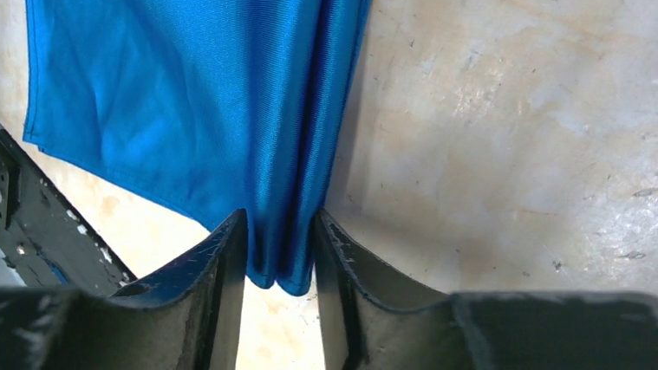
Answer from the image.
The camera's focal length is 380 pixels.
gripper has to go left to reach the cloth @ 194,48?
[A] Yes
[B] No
A
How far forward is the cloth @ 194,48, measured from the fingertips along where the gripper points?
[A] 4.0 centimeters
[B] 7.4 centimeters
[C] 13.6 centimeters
B
